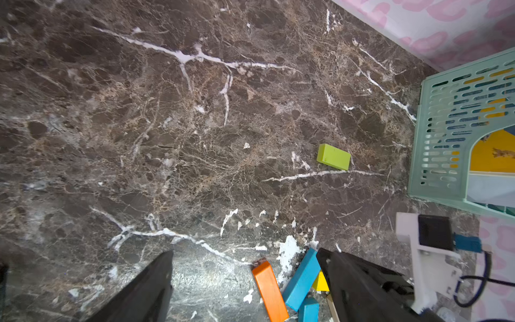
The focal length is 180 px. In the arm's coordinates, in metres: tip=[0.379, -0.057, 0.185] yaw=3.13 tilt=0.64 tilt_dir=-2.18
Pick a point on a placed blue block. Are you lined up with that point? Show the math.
Placed blue block: pixel (301, 282)
Going straight down, the gripper lands at: (204, 205)
Error right in the image ≈ 0.152 m
Error up in the image ≈ -0.124 m
Image right, in the arm's axes = (cos(yaw), sin(yaw)) = (cos(3.13), sin(3.13)) = (-1.000, 0.012)
Image up, in the arm's axes = (-sin(yaw), cos(yaw)) = (-0.012, -1.000)
Move = error right * image right + error up * image up = 0.152 * (-1.000, 0.012) + (-0.124) * (-0.012, -1.000) = (-0.151, 0.126) m
Target = tip + move = (0.379, -0.057) + (-0.151, 0.126) = (0.228, 0.069) m
Distance to move = sqrt((-0.151)^2 + 0.126^2) = 0.197 m
Lined up (within 0.02 m)? 0.197 >= 0.02, so no
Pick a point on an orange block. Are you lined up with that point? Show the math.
Orange block: pixel (263, 273)
Going straight down, the gripper lands at: (204, 205)
Error right in the image ≈ 0.087 m
Error up in the image ≈ -0.100 m
Image right, in the arm's axes = (cos(yaw), sin(yaw)) = (cos(3.13), sin(3.13)) = (-1.000, 0.012)
Image up, in the arm's axes = (-sin(yaw), cos(yaw)) = (-0.012, -1.000)
Move = error right * image right + error up * image up = 0.087 * (-1.000, 0.012) + (-0.100) * (-0.012, -1.000) = (-0.086, 0.101) m
Target = tip + move = (0.379, -0.057) + (-0.086, 0.101) = (0.293, 0.044) m
Distance to move = sqrt((-0.086)^2 + 0.101^2) = 0.133 m
Lined up (within 0.02 m)? 0.133 >= 0.02, so no
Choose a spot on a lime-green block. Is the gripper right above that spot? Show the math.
Lime-green block: pixel (333, 157)
Going straight down, the gripper lands at: (204, 205)
Error right in the image ≈ 0.214 m
Error up in the image ≈ 0.067 m
Image right, in the arm's axes = (cos(yaw), sin(yaw)) = (cos(3.13), sin(3.13)) = (-1.000, 0.012)
Image up, in the arm's axes = (-sin(yaw), cos(yaw)) = (-0.012, -1.000)
Move = error right * image right + error up * image up = 0.214 * (-1.000, 0.012) + 0.067 * (-0.012, -1.000) = (-0.215, -0.064) m
Target = tip + move = (0.379, -0.057) + (-0.215, -0.064) = (0.164, -0.121) m
Distance to move = sqrt((-0.215)^2 + (-0.064)^2) = 0.224 m
Lined up (within 0.02 m)? 0.224 >= 0.02, so no
